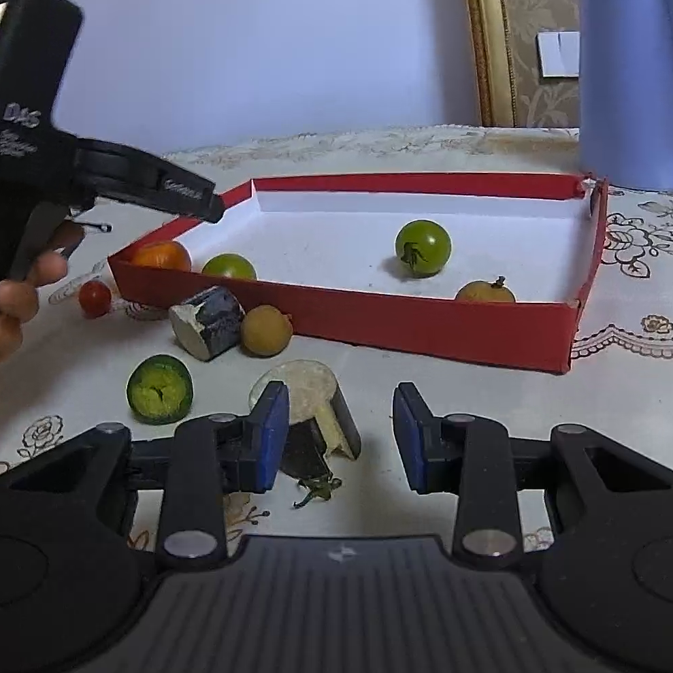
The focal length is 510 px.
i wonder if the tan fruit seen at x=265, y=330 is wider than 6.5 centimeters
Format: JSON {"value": false}
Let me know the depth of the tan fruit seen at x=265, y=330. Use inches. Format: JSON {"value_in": 10.3}
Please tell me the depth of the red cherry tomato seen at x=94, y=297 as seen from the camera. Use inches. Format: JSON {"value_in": 13.5}
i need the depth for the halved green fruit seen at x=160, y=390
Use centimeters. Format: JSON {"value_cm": 21.9}
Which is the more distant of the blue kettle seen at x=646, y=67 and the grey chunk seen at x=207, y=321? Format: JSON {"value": "blue kettle"}
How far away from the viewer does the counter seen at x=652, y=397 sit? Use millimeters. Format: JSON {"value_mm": 184}
